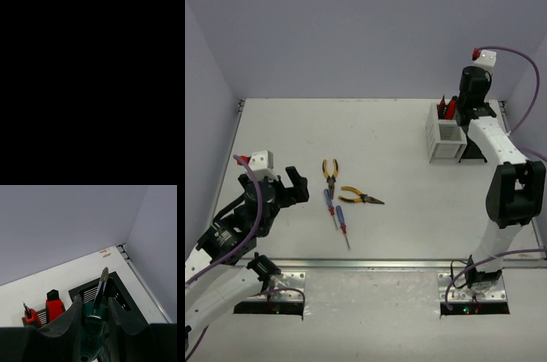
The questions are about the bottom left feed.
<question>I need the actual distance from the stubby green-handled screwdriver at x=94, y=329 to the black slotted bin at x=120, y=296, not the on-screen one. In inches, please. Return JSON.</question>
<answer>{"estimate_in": 7.8}</answer>
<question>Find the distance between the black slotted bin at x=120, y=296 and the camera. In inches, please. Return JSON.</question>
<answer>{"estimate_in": 12.2}</answer>
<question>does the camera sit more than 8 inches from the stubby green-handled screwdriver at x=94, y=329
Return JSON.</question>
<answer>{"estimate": false}</answer>
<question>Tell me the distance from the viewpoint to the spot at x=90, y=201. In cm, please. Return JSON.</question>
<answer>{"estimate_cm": 33.7}</answer>
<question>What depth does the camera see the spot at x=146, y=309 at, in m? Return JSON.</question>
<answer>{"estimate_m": 0.421}</answer>
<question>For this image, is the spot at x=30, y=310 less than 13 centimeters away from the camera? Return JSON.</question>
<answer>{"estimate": false}</answer>
